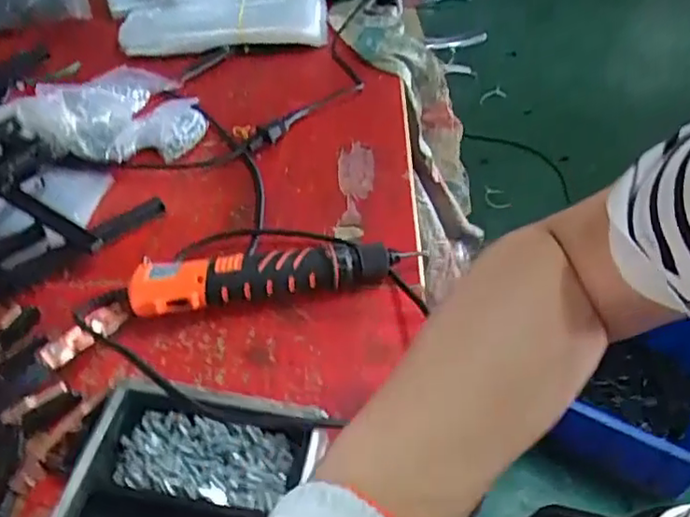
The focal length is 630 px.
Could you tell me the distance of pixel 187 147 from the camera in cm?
71.3

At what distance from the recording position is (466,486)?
27.8 centimetres

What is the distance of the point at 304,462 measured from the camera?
45.2 cm

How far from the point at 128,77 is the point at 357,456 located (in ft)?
2.140

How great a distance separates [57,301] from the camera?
0.560 m

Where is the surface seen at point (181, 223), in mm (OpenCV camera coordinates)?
(-168, -36, 655)

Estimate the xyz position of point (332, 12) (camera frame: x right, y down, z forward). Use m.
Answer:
(-0.017, -0.347, 0.893)

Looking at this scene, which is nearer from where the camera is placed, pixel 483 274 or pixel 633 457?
pixel 483 274

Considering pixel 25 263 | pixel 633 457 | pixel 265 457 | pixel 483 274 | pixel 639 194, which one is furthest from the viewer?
pixel 633 457

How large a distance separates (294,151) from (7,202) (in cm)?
30.0

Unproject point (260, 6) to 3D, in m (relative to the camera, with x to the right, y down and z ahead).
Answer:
(-0.120, -0.356, 0.896)

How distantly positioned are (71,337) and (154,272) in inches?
3.26

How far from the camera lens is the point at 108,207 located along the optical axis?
0.671m

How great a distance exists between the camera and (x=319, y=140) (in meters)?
0.750

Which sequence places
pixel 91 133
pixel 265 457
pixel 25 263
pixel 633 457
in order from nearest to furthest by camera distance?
pixel 265 457 < pixel 25 263 < pixel 91 133 < pixel 633 457

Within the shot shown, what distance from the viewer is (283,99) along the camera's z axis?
0.871 metres

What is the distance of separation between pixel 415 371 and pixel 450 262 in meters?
0.821

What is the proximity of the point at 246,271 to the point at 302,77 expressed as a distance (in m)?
0.384

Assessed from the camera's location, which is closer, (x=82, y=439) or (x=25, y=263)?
(x=82, y=439)

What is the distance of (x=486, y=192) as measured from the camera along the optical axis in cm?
190.5

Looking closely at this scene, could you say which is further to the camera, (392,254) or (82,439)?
(392,254)

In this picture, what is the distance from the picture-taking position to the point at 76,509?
1.319 ft

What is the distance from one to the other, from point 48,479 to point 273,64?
57.8 cm
